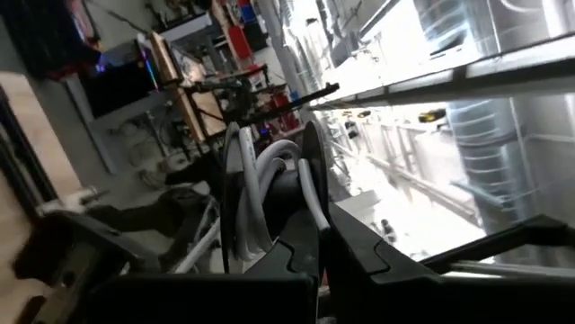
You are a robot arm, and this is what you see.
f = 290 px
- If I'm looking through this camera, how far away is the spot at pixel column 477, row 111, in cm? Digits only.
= 212.5
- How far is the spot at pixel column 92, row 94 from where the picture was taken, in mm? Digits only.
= 2184
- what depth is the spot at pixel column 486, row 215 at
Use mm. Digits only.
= 2429
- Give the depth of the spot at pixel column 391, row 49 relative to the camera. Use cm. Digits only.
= 339.9
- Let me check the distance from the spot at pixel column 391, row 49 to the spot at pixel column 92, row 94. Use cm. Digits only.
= 305.8
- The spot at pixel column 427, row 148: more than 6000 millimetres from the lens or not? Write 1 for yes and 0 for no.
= 0
